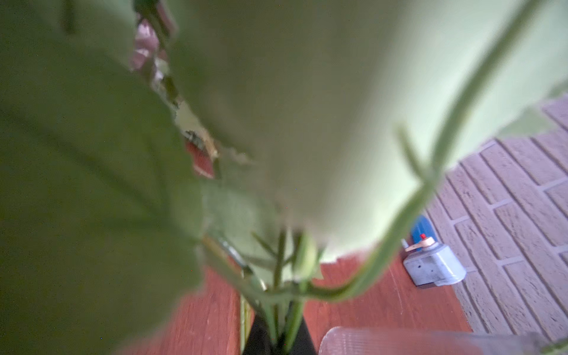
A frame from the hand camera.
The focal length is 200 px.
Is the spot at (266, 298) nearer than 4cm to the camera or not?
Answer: Nope.
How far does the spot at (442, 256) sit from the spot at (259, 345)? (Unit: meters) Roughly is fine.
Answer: It comes to 0.47m.
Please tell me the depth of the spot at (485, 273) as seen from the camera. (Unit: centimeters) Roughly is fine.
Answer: Approximately 49cm.
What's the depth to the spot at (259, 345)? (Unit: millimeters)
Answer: It's roughly 63mm from the lens.
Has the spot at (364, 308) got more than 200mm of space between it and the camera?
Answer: Yep.
